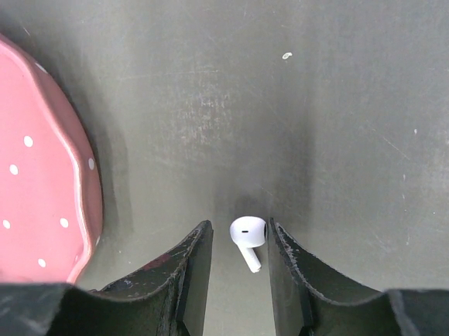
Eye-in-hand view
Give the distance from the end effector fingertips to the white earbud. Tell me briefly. From the end effector fingertips to the white earbud it is 0.5 centimetres.
